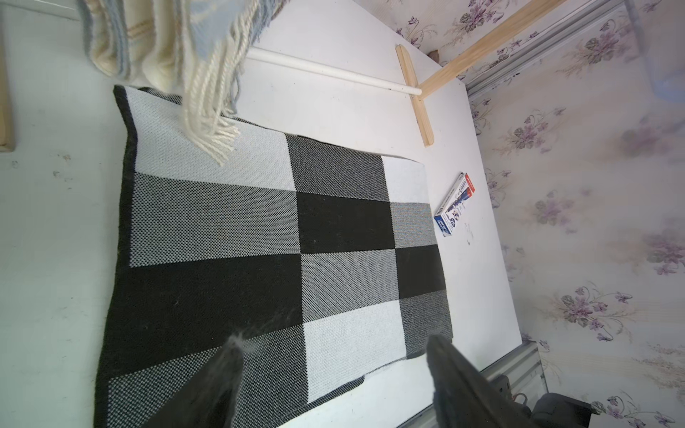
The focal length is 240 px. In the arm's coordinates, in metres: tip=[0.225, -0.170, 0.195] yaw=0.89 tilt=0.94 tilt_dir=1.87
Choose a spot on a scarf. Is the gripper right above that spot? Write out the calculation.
Scarf: at (259, 241)
Going straight down, the gripper lands at: (227, 309)
Offset right in the image ≈ 0.026 m
Offset up in the image ≈ 0.063 m
Image right, in the arm's axes = (cos(yaw), sin(yaw)) = (cos(0.89), sin(0.89)) = (0.629, 0.777)
Image up, in the arm's axes = (-sin(yaw), cos(yaw)) = (-0.777, 0.629)
Move = offset right × image right + offset up × image up = 0.026 × (0.629, 0.777) + 0.063 × (-0.777, 0.629) = (-0.033, 0.060) m
Target = tip + move = (0.225, -0.170) + (-0.033, 0.060) = (0.192, -0.110) m
Length of the move = √((-0.033)² + 0.060²) = 0.068 m
Lined up (within 0.02 m)? 0.068 ≥ 0.02, so no
